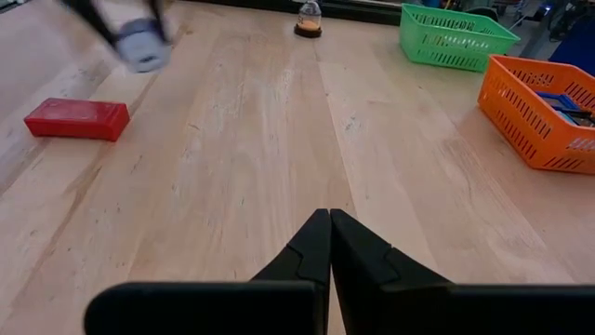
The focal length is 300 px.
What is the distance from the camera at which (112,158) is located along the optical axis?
231 mm

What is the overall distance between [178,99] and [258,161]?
0.397 ft

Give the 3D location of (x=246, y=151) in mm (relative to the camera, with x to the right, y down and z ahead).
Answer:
(-46, -15, 258)

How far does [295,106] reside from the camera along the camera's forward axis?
0.321 metres

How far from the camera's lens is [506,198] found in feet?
0.840

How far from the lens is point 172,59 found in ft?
1.206

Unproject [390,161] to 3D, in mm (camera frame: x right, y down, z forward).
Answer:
(82, -7, 273)

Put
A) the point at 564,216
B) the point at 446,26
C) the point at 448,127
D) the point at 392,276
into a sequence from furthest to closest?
the point at 446,26, the point at 448,127, the point at 564,216, the point at 392,276

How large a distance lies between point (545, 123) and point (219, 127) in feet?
0.966

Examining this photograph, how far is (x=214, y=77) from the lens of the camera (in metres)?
0.345

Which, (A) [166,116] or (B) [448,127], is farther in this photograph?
(B) [448,127]

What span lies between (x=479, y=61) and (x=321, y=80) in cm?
26.0

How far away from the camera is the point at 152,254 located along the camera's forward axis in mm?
179

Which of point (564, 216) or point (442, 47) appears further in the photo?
point (442, 47)

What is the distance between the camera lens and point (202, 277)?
17.2cm

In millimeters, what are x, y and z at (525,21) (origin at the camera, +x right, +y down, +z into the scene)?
(2451, -1596, 3259)

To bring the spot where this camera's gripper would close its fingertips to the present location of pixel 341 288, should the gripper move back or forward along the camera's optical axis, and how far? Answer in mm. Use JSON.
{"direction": "back", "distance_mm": 24}

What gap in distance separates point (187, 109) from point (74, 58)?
0.545ft

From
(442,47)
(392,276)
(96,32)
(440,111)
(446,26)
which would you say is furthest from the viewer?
(446,26)

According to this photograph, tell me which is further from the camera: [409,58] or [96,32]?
[409,58]

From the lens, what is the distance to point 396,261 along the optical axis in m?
0.067

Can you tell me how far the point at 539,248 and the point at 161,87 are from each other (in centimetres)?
36.4

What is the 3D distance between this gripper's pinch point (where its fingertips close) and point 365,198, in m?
0.132

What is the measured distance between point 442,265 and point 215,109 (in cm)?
23.8

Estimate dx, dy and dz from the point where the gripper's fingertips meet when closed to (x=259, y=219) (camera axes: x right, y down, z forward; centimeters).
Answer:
(-3.8, 1.6, 9.9)

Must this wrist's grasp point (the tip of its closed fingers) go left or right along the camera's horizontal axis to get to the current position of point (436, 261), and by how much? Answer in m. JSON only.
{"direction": "right", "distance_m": 0.080}

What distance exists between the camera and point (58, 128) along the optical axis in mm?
234
